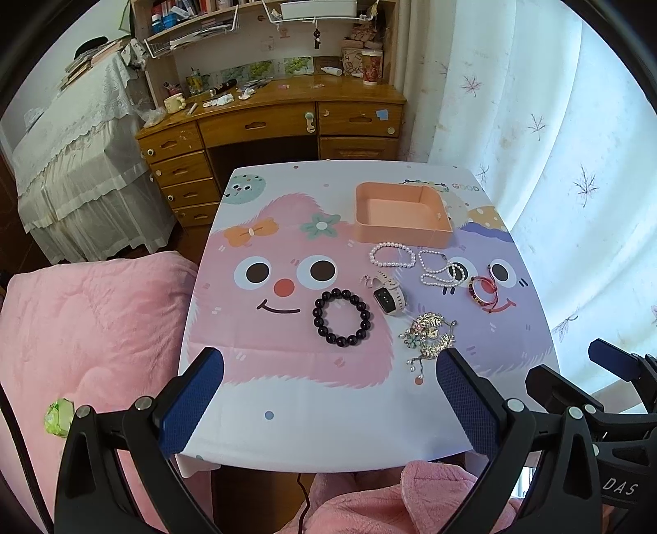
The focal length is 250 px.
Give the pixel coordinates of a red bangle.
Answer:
(485, 289)

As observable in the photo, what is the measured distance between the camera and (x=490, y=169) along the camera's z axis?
500 millimetres

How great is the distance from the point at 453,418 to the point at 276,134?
1.060 metres

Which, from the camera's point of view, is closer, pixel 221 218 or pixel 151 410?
pixel 151 410

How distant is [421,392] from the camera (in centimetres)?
31.4

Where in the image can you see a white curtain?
(554,143)

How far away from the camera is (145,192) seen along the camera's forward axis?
1027mm

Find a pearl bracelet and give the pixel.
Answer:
[391,255]

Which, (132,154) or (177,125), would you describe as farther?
(132,154)

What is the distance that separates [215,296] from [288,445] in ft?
0.875

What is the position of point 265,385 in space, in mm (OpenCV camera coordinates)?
(-86, 150, 326)

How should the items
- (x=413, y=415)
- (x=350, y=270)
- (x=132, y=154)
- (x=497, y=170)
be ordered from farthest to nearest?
(x=132, y=154) → (x=497, y=170) → (x=350, y=270) → (x=413, y=415)

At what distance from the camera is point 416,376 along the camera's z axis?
0.327 meters

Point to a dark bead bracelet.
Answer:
(343, 318)

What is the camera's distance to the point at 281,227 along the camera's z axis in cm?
48.3

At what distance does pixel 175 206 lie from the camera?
3.792ft

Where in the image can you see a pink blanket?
(82, 328)

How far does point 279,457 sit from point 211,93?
1.394 meters

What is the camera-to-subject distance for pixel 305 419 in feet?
0.989

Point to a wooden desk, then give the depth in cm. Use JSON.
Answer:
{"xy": [279, 123], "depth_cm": 84.7}

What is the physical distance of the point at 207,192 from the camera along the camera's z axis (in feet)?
3.635

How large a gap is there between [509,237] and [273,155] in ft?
3.513

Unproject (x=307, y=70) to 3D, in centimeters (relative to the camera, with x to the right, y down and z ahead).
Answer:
(-10.6, -113.3, 102.9)
